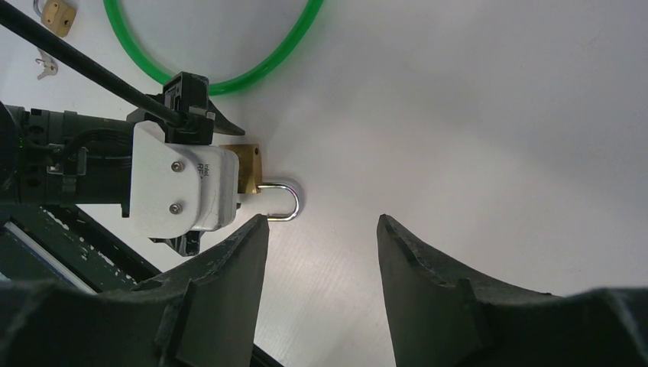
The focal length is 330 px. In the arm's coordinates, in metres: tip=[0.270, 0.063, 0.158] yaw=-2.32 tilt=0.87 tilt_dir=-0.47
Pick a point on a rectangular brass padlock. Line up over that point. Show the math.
Rectangular brass padlock: pixel (251, 171)
Going straight down, the gripper lands at: (377, 191)
Gap right in the image ≈ -0.118 m
Gap up in the image ≈ 0.016 m
Image right, in the arm's axes = (cos(yaw), sin(yaw)) = (cos(-2.32), sin(-2.32)) = (-0.681, -0.732)
Image up, in the arm's axes = (-sin(yaw), cos(yaw)) = (0.732, -0.681)
Move = gap right × image right + gap up × image up = -0.118 × (-0.681, -0.732) + 0.016 × (0.732, -0.681) = (0.092, 0.075) m
New position = tip + move = (0.270, 0.063) + (0.092, 0.075) = (0.362, 0.138) m
Length of the move = √(0.092² + 0.075²) = 0.119 m
Lined up before the move (within 0.02 m)? 0.119 ≥ 0.02, so no
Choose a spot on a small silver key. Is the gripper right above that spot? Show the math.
Small silver key: pixel (48, 72)
Going straight down, the gripper lands at: (377, 191)
Gap right in the image ≈ -0.402 m
Gap up in the image ≈ 0.134 m
Image right, in the arm's axes = (cos(yaw), sin(yaw)) = (cos(-2.32), sin(-2.32)) = (-0.681, -0.732)
Image up, in the arm's axes = (-sin(yaw), cos(yaw)) = (0.732, -0.681)
Move = gap right × image right + gap up × image up = -0.402 × (-0.681, -0.732) + 0.134 × (0.732, -0.681) = (0.372, 0.203) m
New position = tip + move = (0.270, 0.063) + (0.372, 0.203) = (0.642, 0.266) m
Length of the move = √(0.372² + 0.203²) = 0.424 m
Lined up (within 0.02 m)? 0.424 ≥ 0.02, so no
